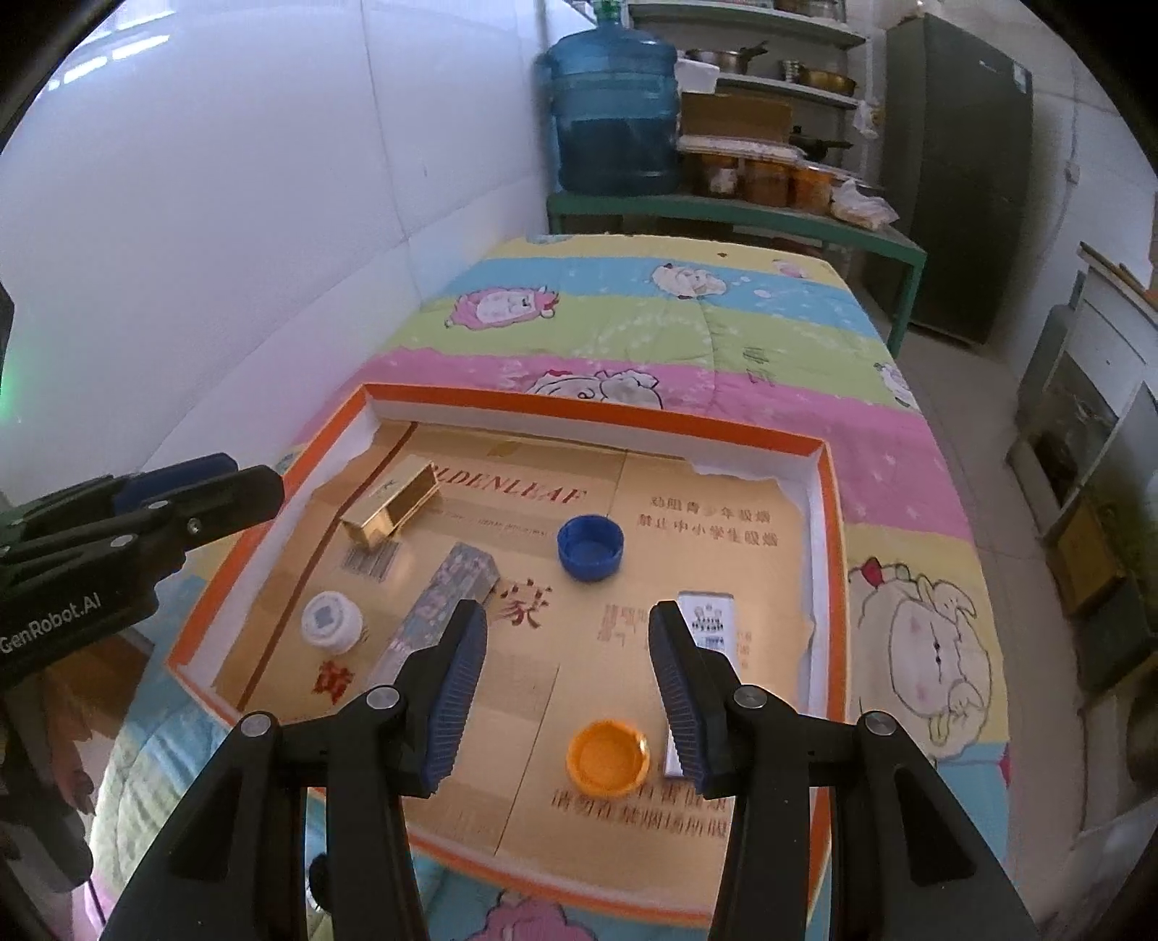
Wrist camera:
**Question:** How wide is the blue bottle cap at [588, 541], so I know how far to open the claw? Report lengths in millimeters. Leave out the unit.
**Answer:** 30

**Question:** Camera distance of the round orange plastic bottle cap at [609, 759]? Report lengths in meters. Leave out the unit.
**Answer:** 0.146

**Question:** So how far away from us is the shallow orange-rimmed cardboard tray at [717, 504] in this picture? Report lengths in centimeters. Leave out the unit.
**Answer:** 22.7

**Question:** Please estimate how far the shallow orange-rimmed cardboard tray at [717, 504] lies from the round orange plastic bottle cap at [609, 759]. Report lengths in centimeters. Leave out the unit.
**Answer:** 13.9

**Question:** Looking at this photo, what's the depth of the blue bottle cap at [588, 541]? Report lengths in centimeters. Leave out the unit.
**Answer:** 21.2

